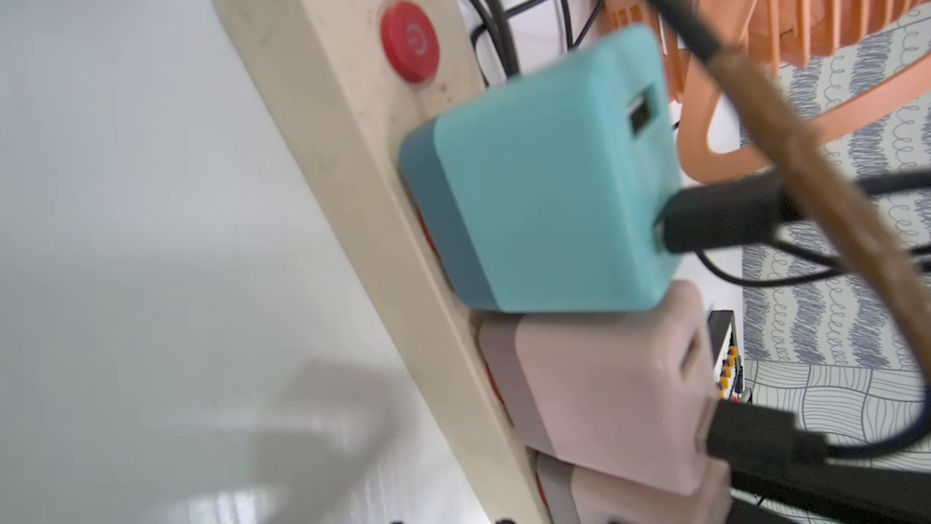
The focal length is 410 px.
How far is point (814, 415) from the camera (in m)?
0.537
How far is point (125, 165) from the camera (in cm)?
7.6
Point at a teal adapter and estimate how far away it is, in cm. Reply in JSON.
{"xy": [542, 175], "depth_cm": 6.4}
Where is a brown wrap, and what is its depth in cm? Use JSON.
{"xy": [831, 200], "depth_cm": 5.1}
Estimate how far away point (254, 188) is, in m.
0.093
